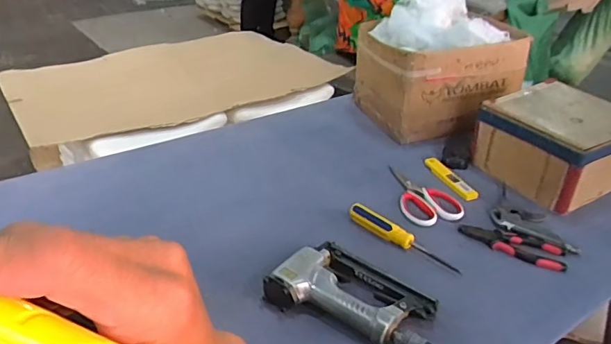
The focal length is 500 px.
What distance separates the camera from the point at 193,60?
2374mm

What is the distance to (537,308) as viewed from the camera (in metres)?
0.715

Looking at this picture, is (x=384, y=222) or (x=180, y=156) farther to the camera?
(x=180, y=156)

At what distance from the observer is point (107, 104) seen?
1.839 metres

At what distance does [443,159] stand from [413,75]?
178 mm

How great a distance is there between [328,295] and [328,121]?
594mm

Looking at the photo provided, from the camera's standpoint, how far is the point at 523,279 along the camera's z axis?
0.729m

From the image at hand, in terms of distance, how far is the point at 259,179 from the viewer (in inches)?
36.82

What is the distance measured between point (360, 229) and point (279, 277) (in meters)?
0.199

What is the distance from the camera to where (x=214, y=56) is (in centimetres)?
235.9

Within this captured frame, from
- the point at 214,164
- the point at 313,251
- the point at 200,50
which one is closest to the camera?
the point at 313,251

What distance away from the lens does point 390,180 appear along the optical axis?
3.045 feet

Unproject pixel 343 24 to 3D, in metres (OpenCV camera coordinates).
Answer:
(0.188, -0.733, 2.490)

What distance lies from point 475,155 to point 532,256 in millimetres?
287

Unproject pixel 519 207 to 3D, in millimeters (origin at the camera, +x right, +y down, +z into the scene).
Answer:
(354, 59, 830)

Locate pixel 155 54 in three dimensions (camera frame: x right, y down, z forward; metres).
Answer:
(-0.704, -0.551, 2.347)

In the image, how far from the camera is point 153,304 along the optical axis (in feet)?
0.531

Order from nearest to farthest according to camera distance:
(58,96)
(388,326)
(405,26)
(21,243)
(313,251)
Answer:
(21,243), (388,326), (313,251), (405,26), (58,96)

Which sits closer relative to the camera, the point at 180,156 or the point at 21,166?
the point at 180,156

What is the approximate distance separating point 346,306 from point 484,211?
341 mm

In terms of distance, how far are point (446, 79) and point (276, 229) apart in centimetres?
47.5

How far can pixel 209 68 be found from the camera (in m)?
2.367

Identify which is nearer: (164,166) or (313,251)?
(313,251)
